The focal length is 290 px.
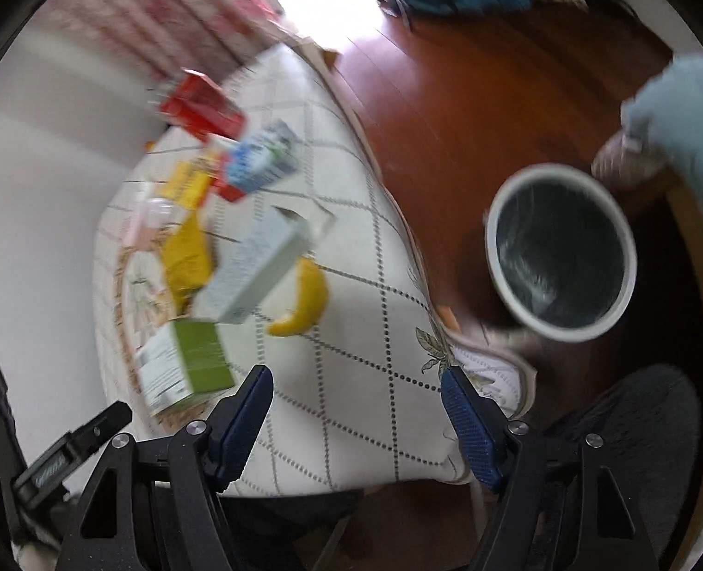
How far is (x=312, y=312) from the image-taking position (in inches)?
7.90

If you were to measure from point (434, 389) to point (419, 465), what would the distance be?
0.061 meters

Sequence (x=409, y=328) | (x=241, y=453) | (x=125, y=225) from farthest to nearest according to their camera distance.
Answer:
(x=125, y=225) → (x=409, y=328) → (x=241, y=453)

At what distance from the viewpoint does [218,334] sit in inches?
9.89

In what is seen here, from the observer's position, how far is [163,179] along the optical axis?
0.343 meters

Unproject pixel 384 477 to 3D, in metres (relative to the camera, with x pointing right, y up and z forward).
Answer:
(0.024, -0.145, 0.179)

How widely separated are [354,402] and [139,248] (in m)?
0.341

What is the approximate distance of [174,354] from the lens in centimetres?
19.7

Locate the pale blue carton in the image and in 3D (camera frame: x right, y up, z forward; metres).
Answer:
[254,272], at (-0.074, 0.010, 0.208)

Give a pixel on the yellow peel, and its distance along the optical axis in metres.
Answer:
[302, 301], 0.190 metres

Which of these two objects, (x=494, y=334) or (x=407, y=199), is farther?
(x=407, y=199)

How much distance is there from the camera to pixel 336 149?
238mm

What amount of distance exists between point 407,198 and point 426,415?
57.8 cm

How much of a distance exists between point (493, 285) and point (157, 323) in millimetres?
617

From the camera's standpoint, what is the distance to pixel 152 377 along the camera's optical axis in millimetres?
208

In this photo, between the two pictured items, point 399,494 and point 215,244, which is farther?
point 399,494

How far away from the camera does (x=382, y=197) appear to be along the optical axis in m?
0.233

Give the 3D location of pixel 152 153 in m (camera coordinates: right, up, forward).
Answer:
(-0.363, 0.243, 0.383)

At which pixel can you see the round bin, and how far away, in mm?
[562, 255], 438 mm

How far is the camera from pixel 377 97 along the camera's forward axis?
2.435 feet
